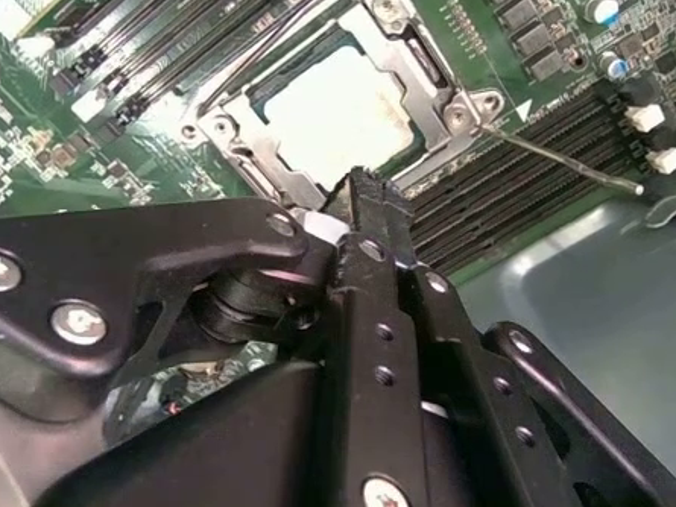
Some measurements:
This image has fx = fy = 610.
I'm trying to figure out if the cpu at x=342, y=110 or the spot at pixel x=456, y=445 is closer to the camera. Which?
the spot at pixel x=456, y=445
